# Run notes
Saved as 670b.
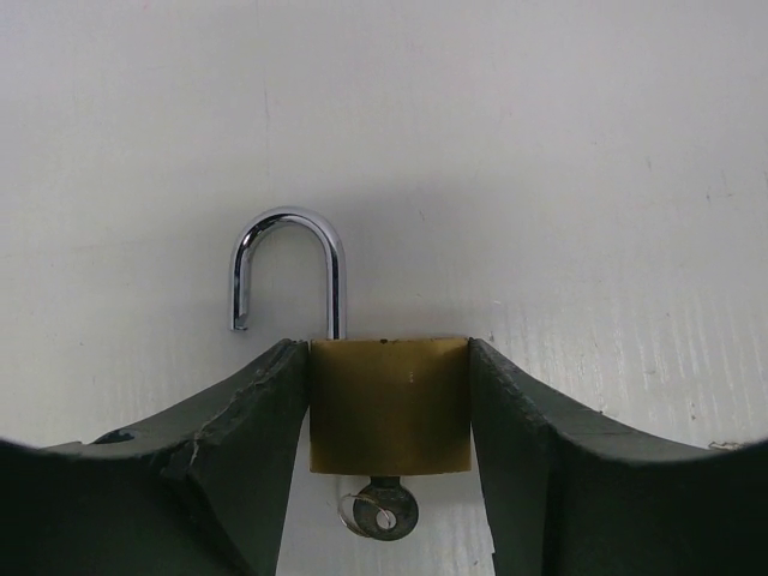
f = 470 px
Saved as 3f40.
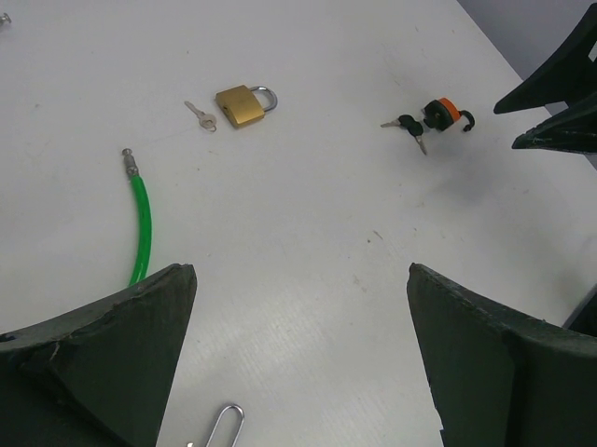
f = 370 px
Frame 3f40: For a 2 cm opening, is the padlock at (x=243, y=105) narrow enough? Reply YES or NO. NO
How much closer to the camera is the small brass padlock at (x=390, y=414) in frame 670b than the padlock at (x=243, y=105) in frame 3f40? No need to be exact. 30 cm
